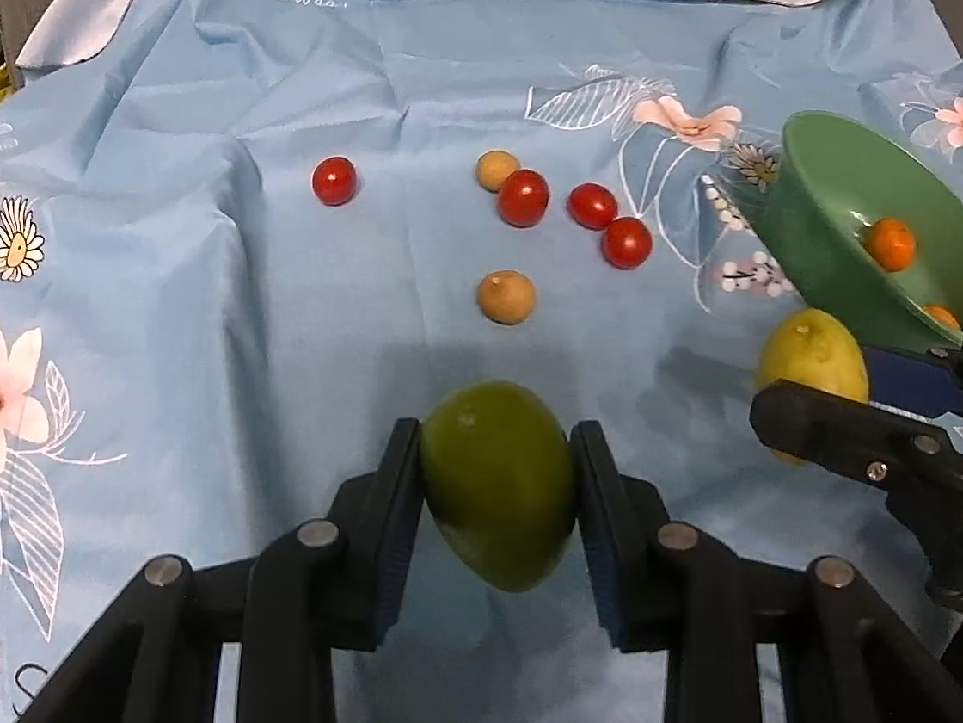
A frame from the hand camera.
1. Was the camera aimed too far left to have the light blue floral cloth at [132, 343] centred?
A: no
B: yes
A
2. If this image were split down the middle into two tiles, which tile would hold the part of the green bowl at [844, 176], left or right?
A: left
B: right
B
